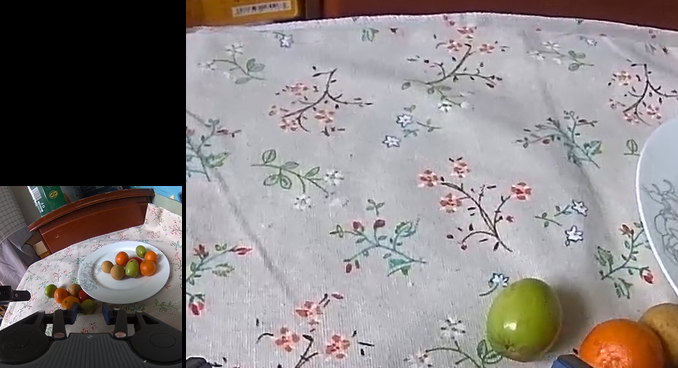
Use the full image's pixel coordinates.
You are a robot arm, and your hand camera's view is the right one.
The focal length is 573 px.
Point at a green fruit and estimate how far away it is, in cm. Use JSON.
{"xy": [523, 319], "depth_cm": 20.8}
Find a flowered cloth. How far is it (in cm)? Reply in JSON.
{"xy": [307, 158], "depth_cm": 28.9}
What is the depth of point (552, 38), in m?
0.357
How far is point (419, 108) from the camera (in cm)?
31.6
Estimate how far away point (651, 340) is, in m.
0.198
